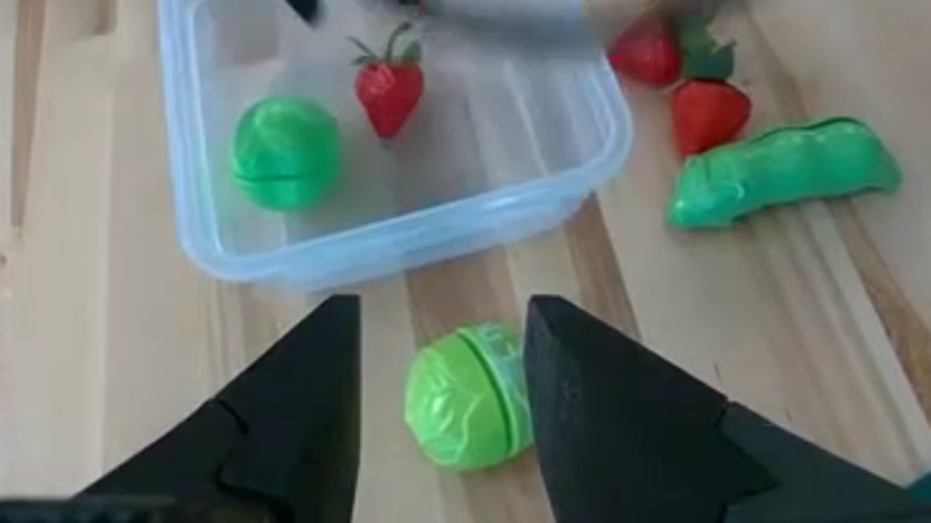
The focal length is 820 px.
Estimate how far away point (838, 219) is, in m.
0.337
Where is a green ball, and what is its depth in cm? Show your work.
Location: (460, 397)
Edge pixels: (457, 329), (474, 468)
Apparent span = √((474 - 457)² + (468 - 329)²) = 140 px
Physical span ≈ 4.9 cm
Depth = focal length × physical span / apparent span = 820 × 4.9 / 140 = 28.7 cm
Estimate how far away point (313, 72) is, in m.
0.423
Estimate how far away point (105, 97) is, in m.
0.437
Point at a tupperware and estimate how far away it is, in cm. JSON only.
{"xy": [391, 135], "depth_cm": 38.4}
